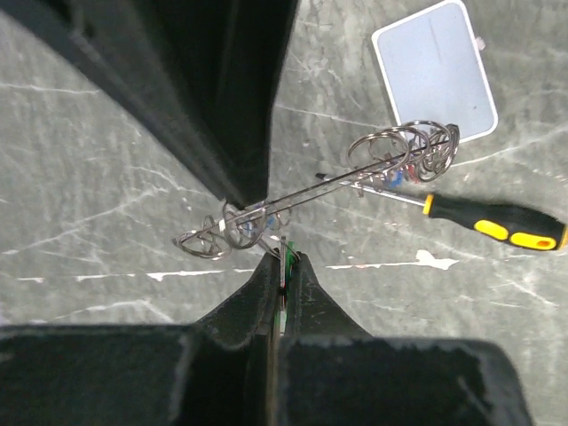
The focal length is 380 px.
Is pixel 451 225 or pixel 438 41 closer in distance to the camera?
pixel 438 41

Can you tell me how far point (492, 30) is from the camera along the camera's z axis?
283mm

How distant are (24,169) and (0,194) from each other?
6.1 cm

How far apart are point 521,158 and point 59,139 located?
0.489 metres

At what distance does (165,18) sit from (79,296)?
49.6cm

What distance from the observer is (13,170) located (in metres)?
0.508

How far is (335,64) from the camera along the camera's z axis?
333 millimetres

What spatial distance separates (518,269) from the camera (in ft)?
0.971

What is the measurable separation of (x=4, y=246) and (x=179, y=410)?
62.1cm

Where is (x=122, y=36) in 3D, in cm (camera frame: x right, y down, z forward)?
(-3.0, -3.3, 7.4)

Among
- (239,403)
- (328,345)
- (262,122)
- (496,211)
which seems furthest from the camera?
(496,211)

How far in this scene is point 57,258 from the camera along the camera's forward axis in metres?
0.498

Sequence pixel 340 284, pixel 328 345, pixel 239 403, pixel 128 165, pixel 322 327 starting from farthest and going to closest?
1. pixel 128 165
2. pixel 340 284
3. pixel 322 327
4. pixel 239 403
5. pixel 328 345

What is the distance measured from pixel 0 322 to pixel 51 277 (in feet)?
0.431

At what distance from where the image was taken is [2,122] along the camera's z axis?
0.504 m

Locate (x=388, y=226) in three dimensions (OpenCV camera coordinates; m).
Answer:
(0.092, 0.012, 0.332)

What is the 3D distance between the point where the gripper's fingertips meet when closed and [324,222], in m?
0.208

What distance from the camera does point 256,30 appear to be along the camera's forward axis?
0.342 feet

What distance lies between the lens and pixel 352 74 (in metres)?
0.328

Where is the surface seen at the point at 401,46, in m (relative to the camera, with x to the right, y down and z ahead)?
(0.091, -0.128, 0.290)

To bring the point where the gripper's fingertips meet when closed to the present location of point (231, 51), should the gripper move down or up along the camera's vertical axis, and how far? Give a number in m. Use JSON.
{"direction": "up", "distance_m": 0.059}

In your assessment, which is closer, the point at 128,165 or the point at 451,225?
the point at 451,225

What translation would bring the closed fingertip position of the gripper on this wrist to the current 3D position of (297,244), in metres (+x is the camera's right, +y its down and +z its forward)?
(0.011, 0.012, 0.219)

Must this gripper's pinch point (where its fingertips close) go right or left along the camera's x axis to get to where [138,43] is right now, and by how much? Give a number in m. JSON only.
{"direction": "left", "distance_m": 0.031}

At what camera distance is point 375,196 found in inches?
13.10

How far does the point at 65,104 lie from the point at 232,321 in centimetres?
47.4

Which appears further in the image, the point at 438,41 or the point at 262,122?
the point at 438,41
